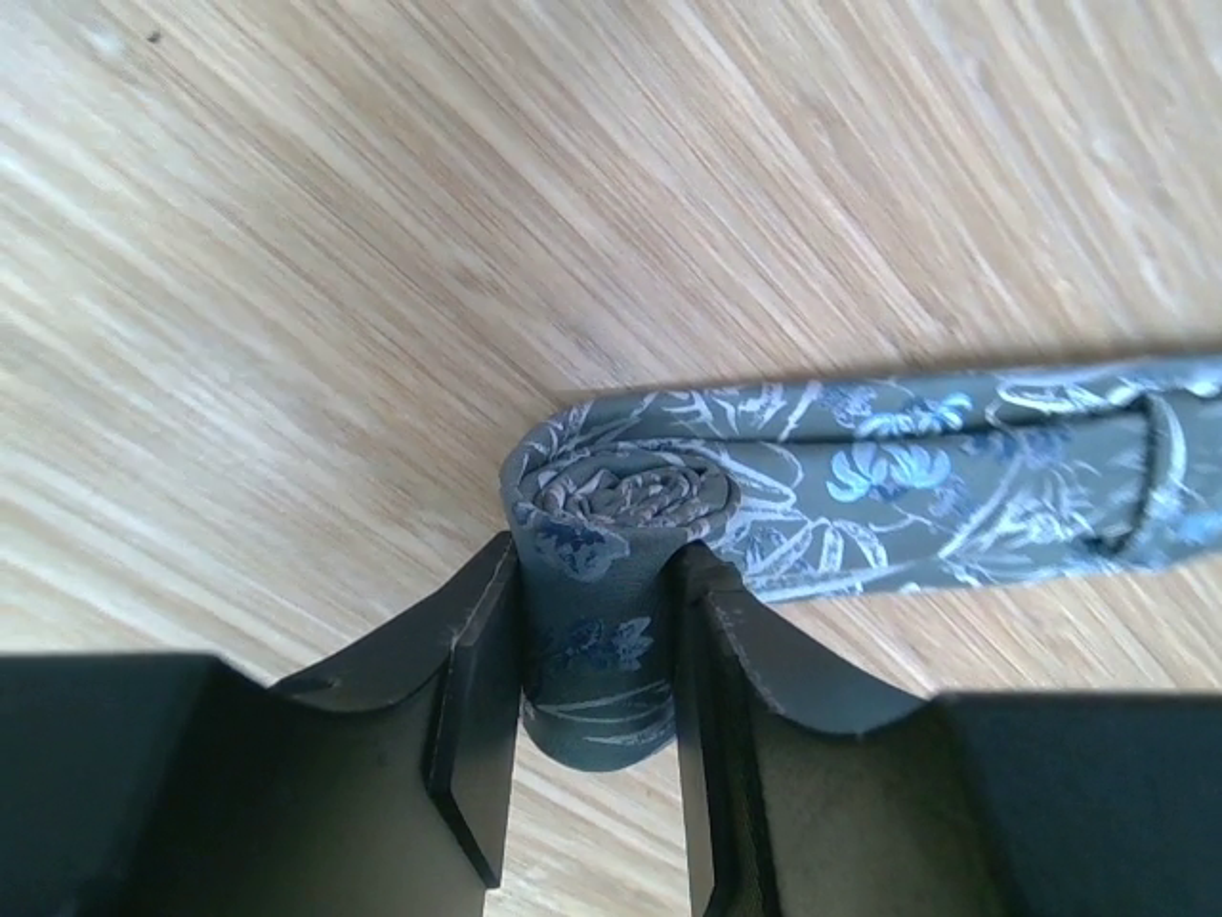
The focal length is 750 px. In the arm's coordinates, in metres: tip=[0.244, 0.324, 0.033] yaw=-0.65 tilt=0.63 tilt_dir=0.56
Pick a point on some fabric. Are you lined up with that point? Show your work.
Fabric: pixel (1016, 476)
Spot straight below the gripper: (599, 547)
Error right in the picture ≈ 0.108 m
Error up in the picture ≈ 0.004 m
Picture right, in the arm's axes = (cos(yaw), sin(yaw)) = (cos(-0.65), sin(-0.65)) = (0.796, -0.605)
Picture up, in the arm's axes = (-sin(yaw), cos(yaw)) = (0.605, 0.796)
Move = error right × picture right + error up × picture up = 0.108 × (0.796, -0.605) + 0.004 × (0.605, 0.796) = (0.088, -0.062) m
Target = tip + move = (0.244, 0.324) + (0.088, -0.062) = (0.332, 0.262) m
Length of the move = √(0.088² + (-0.062)²) = 0.108 m
Lined up (within 0.02 m)? 0.108 ≥ 0.02, so no
